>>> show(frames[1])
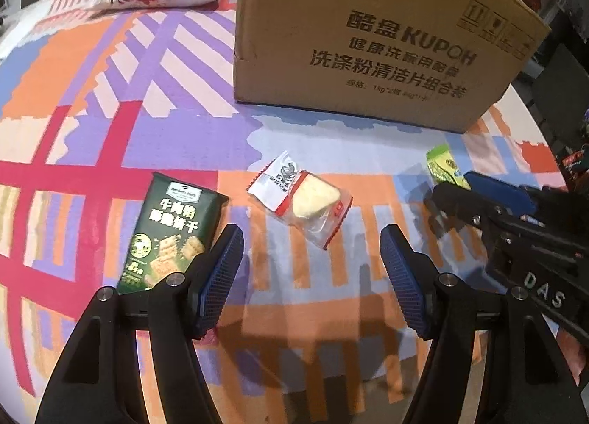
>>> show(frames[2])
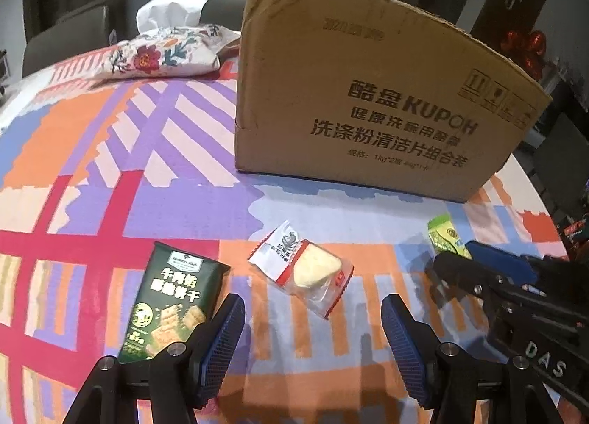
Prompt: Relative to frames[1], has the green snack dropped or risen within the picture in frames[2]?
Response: Dropped.

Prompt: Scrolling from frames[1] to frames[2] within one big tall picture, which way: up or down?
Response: Up.

